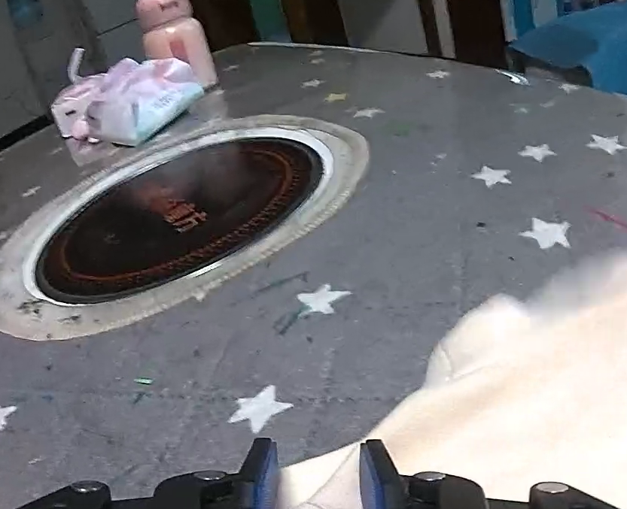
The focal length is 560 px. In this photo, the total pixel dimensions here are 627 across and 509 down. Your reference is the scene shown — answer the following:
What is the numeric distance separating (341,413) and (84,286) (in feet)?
0.75

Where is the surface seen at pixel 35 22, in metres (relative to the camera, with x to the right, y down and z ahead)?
(-2.273, -1.985, 3.953)

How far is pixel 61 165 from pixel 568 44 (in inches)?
41.38

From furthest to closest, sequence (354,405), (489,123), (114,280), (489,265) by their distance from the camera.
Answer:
(489,123) → (114,280) → (489,265) → (354,405)

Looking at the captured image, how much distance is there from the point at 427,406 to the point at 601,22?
1324 mm

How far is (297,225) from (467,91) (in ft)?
0.81

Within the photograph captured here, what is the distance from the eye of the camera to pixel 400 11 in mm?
2629

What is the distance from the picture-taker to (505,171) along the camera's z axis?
0.34 meters

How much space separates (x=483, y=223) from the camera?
29.3 cm

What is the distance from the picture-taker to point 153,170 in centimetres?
51.4

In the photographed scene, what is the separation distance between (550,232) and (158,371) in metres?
0.21

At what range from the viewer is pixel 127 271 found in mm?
358

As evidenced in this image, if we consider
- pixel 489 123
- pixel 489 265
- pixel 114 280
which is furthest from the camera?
pixel 489 123

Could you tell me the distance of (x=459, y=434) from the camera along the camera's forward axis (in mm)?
160

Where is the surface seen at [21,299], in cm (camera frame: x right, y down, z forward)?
(-21.1, 2.8, 36.5)

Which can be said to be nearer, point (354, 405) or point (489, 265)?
point (354, 405)

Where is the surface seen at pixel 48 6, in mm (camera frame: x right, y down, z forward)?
(-2168, -2115, 3952)

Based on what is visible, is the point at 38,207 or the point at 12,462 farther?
the point at 38,207

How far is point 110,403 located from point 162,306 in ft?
0.24

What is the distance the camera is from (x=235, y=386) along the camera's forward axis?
0.764 ft

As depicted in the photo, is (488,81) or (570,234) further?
(488,81)

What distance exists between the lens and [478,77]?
1.705 feet

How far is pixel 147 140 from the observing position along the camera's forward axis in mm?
598
